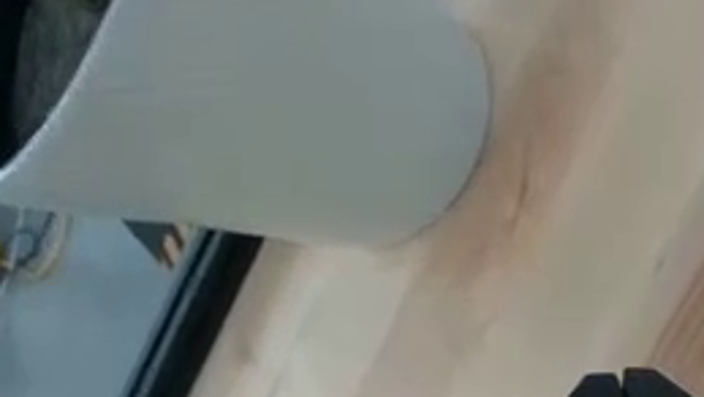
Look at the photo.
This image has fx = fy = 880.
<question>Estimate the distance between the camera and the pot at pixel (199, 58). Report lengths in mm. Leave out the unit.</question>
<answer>229</answer>
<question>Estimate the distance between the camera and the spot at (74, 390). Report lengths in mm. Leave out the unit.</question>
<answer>2273</answer>
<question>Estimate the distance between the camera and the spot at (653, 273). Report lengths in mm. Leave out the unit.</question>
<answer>243</answer>
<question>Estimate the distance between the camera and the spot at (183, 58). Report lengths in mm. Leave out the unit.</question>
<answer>227</answer>
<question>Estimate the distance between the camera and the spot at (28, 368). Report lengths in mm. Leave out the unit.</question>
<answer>2499</answer>
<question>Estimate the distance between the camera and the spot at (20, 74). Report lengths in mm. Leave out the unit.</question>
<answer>307</answer>
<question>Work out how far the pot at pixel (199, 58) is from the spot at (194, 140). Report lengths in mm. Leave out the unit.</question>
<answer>24</answer>
